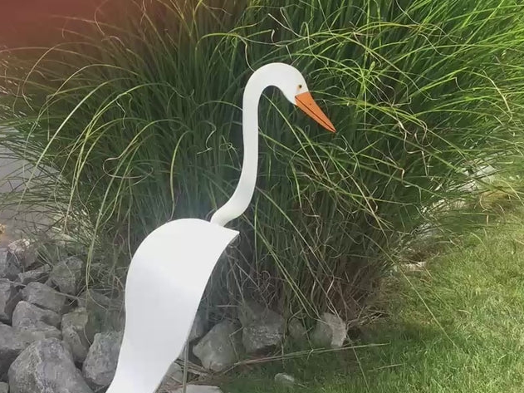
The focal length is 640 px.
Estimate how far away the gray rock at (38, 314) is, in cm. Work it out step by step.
Endpoints: (12, 311), (59, 323)
Real size ≈ 10.2 cm
Size in pixels = √((59 - 12)² + (323 - 311)²) = 49 px
Distance = focal length × real size / size in pixels = 640 × 10.2 / 49 = 133.2 cm
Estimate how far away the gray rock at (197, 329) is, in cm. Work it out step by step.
Endpoints: (201, 312), (192, 342)
Real size ≈ 6.4 cm
Size in pixels = √((201 - 192)² + (342 - 312)²) = 31 px
Distance = focal length × real size / size in pixels = 640 × 6.4 / 31 = 132.1 cm
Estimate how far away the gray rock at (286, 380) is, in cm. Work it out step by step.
Endpoints: (275, 375), (297, 384)
Real size ≈ 4.7 cm
Size in pixels = √((297 - 275)² + (384 - 375)²) = 24 px
Distance = focal length × real size / size in pixels = 640 × 4.7 / 24 = 125.3 cm
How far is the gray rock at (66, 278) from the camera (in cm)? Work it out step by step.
Endpoints: (70, 256), (70, 294)
Real size ≈ 8.7 cm
Size in pixels = 294 - 256 = 38 px
Distance = focal length × real size / size in pixels = 640 × 8.7 / 38 = 146.5 cm
